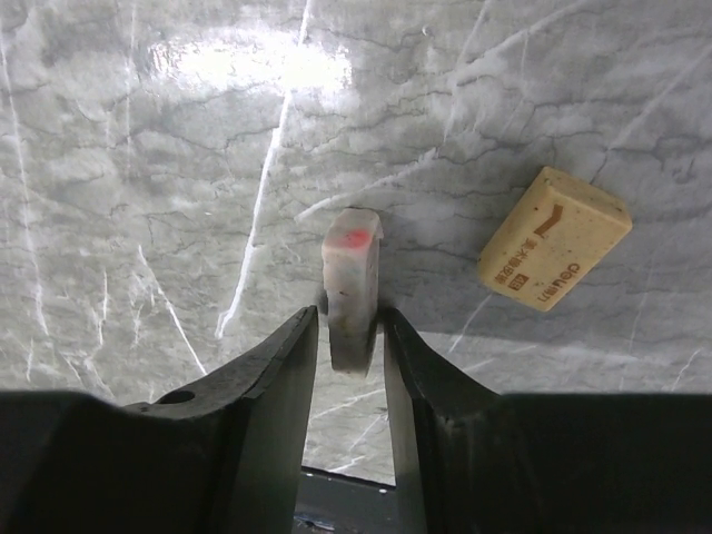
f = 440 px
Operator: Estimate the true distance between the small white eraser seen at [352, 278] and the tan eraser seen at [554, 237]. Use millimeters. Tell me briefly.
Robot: About 50 millimeters.
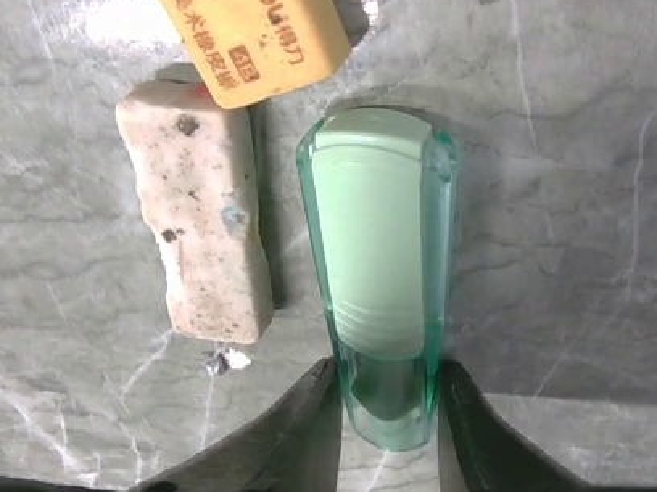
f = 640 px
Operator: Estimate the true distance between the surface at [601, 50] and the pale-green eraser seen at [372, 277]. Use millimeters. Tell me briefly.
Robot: About 55 millimeters.
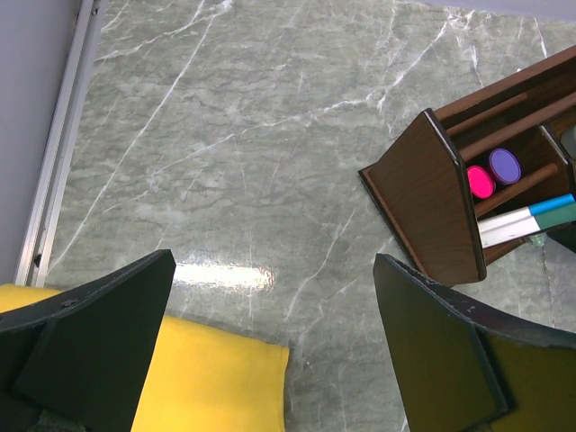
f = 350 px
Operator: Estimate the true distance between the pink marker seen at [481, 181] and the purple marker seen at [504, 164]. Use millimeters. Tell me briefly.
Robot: About 23 millimeters.
